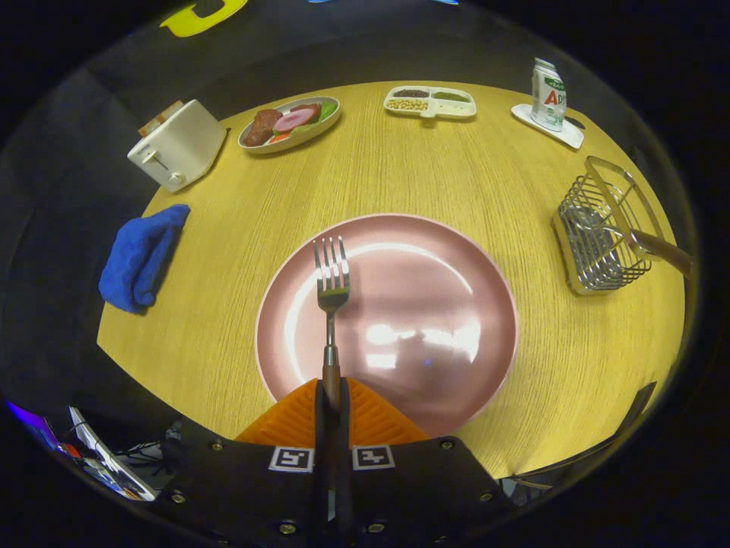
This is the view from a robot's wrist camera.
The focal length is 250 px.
Operator: what is distance of the toaster @ (178, 144) to the camera
Tell me briefly.
Robot: Close to 28.0 cm.
Operator: distance camera the blue cloth @ (142, 256)
Tell me briefly.
Robot: Somewhere near 25.2 cm.
Operator: Camera distance of the surface at (205, 145)? Tell me briefly.
Robot: 35.3 cm, roughly.
Operator: Estimate the camera's range to the surface at (279, 387). Answer in a sentence.
Robot: I'd say 16.5 cm.
Operator: Measure how far the counter @ (389, 176) and the pink plate @ (449, 259) are from each other. Tell me briefly.
Robot: approx 14.2 cm
Operator: what is the distance from camera to the surface at (286, 145) minus the distance to the pink plate @ (449, 259)
Answer in a sentence.
Robot: The surface at (286, 145) sits 11.9 cm further back.
Operator: Estimate the distance from the camera to the counter @ (389, 176). Answer in a sentence.
Robot: I'd estimate 26.8 cm.
